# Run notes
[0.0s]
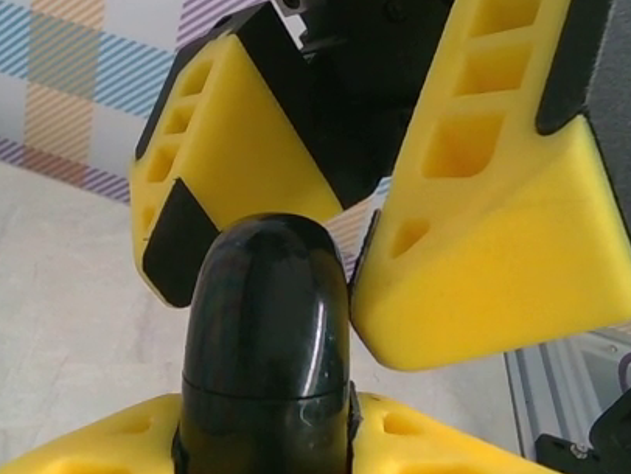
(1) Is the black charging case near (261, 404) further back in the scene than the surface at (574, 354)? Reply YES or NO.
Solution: NO.
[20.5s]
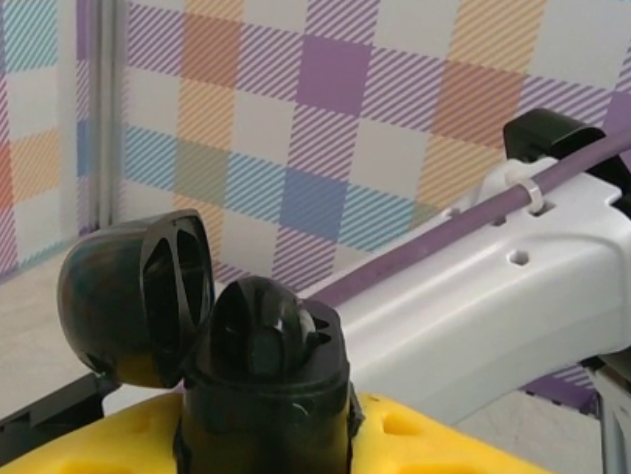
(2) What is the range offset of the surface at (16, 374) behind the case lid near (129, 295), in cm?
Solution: Approximately 54.6 centimeters.
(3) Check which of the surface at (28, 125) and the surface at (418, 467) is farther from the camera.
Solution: The surface at (28, 125).
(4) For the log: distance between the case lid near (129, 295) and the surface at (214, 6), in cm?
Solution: Approximately 78.2 centimeters.
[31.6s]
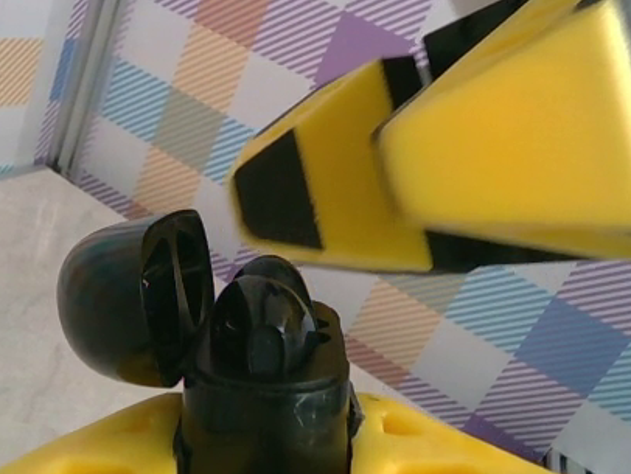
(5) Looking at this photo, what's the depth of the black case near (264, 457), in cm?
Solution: Approximately 6.8 centimeters.
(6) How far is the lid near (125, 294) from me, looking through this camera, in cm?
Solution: Approximately 7.6 centimeters.
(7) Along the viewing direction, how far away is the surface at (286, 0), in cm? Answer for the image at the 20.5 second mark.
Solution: Approximately 74.2 centimeters.
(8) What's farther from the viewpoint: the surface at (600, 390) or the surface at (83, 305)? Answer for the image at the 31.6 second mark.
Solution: The surface at (600, 390).
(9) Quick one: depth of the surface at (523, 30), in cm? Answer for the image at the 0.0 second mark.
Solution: Approximately 8.7 centimeters.
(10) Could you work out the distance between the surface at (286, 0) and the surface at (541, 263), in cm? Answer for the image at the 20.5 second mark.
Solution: Approximately 63.6 centimeters.
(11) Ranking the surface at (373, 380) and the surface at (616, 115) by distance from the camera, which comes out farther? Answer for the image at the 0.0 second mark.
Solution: The surface at (373, 380).
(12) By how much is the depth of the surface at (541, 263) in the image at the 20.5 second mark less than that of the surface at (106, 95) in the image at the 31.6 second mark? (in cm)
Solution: 62.6 centimeters.
